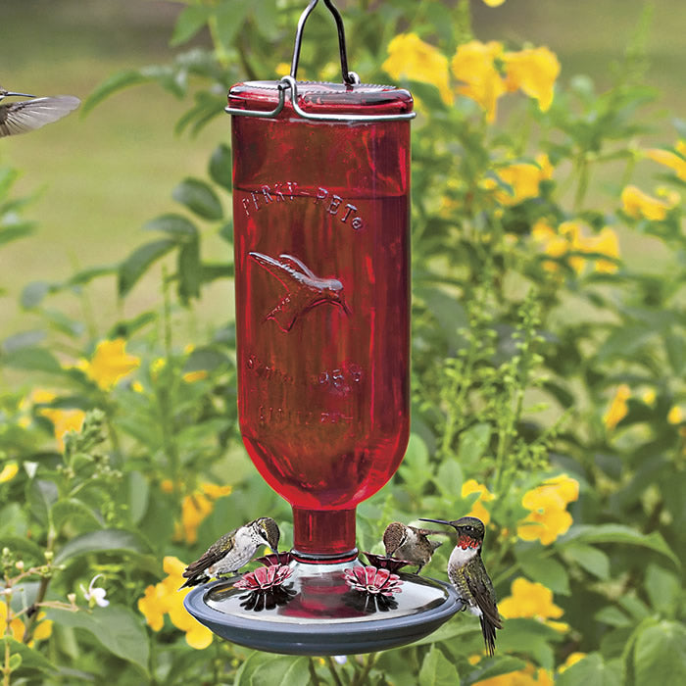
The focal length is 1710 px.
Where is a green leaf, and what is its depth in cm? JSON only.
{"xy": [620, 538], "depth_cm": 103.2}
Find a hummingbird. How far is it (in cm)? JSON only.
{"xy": [473, 576], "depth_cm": 78.7}
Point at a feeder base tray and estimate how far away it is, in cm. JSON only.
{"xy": [323, 612], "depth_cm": 75.0}
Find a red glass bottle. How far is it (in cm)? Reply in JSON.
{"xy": [323, 297], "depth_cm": 78.1}
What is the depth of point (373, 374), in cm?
80.4
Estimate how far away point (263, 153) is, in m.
0.784
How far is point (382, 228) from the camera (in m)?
0.789
